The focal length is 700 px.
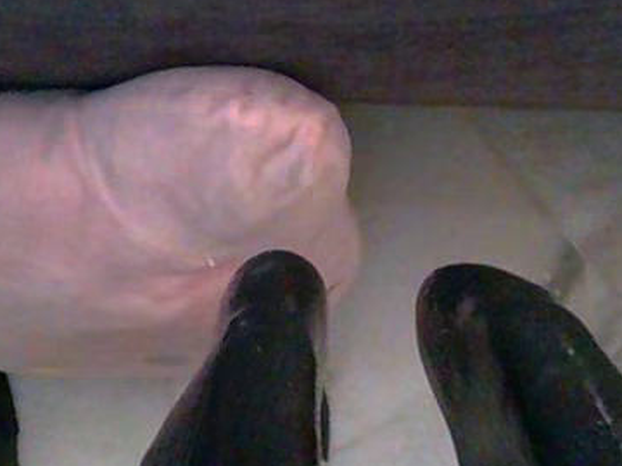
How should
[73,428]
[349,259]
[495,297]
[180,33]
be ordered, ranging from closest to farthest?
[495,297] < [180,33] < [349,259] < [73,428]

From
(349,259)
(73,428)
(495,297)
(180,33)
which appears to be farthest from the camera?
(73,428)

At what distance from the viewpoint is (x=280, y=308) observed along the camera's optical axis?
74 mm

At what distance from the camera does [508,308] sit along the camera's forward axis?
79mm

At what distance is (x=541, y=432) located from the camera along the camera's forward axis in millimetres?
64

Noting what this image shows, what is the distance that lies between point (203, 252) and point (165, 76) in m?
0.096

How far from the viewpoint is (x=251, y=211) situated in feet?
1.137

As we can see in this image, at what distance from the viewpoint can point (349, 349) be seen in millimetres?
646

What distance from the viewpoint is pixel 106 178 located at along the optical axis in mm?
338

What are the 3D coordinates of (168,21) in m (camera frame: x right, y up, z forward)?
(-0.062, 0.091, 0.300)

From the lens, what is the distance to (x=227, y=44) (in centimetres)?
31.8

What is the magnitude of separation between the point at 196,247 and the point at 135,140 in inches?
2.63

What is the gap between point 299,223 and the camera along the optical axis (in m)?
0.371

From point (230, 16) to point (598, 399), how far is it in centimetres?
26.4

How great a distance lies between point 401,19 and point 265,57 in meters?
0.068

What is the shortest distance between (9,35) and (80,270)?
128 mm

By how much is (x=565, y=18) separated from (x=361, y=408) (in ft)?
1.418

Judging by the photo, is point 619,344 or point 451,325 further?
point 619,344

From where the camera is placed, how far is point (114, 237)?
1.174 ft

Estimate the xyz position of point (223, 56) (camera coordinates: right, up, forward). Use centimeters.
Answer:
(-4.2, 8.3, 32.7)

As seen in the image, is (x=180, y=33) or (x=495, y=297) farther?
(x=180, y=33)

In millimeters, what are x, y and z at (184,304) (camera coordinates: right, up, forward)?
(-76, -43, 406)
